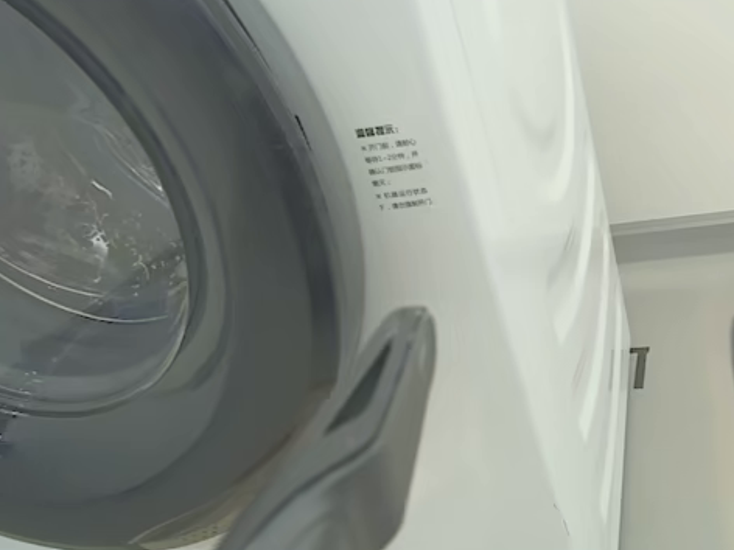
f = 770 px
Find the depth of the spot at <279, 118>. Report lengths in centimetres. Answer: Roughly 34.0 centimetres.
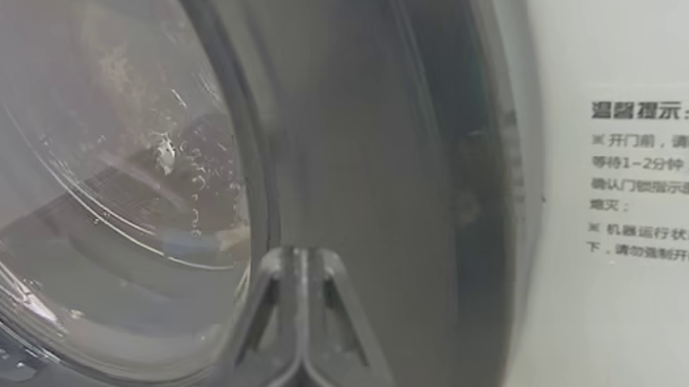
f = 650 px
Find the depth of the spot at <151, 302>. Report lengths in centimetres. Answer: Roughly 31.1 centimetres.
